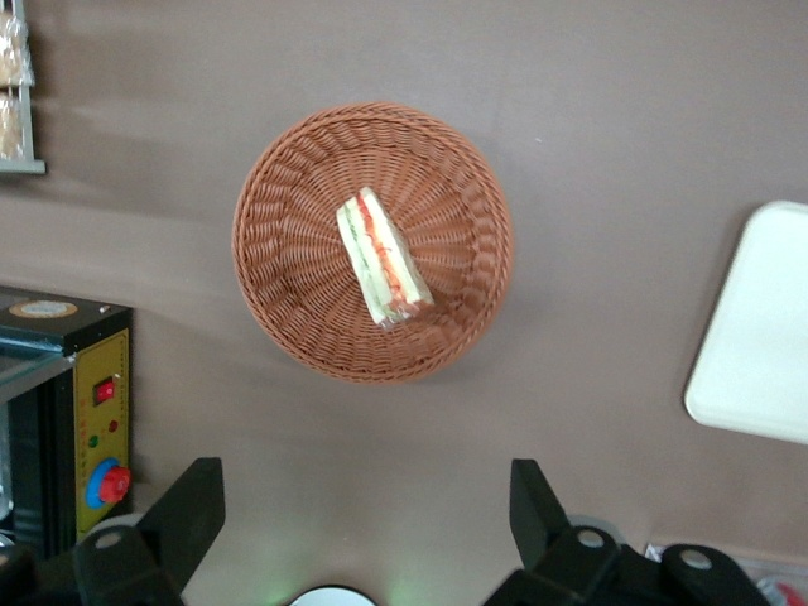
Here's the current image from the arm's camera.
the move from the basket at (291, 251) to the tray at (756, 327) in camera left/right, up/down, forward/back? (in millimetres) Answer: Right by 535 millimeters, down by 86 millimeters and forward by 5 millimeters
Is the basket at (291, 251) more than 200 millimeters in width? Answer: Yep
